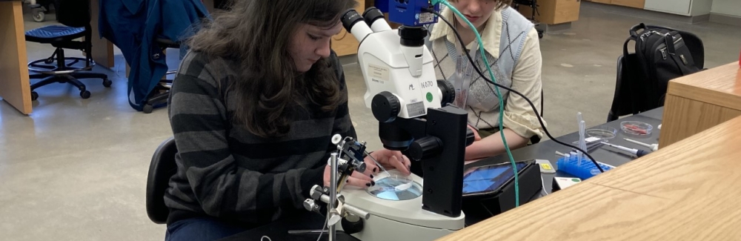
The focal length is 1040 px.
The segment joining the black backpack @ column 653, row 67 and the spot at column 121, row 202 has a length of two hundred thirteen centimetres.
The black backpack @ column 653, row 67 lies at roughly three hundred eighty-three centimetres from the camera.
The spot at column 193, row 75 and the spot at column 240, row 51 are thirteen centimetres apart.
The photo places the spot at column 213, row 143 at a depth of two hundred forty-eight centimetres.
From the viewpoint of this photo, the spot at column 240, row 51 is two hundred fifty-three centimetres away.
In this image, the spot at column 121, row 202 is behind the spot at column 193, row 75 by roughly one hundred sixty-eight centimetres.
